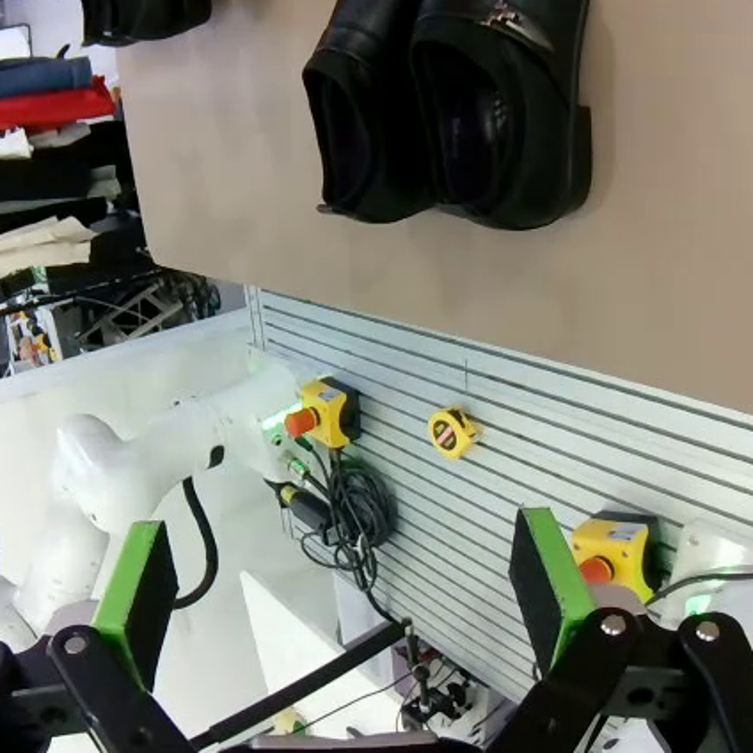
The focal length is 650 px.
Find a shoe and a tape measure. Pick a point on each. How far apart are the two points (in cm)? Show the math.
Shoe: at (499, 29), depth ≈ 31.6 cm
Tape measure: at (451, 430), depth ≈ 75.8 cm
Difference in the image plane ≈ 28.0 cm
Depth difference = 75.8 − 31.6 = 44.2 cm
Straight-line distance = √(difference in the image plane² + depth difference²) = √(28.0² + 44.2²) = 52.3 cm
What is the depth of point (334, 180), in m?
0.462
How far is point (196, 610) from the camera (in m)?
2.042
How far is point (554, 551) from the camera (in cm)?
11.9
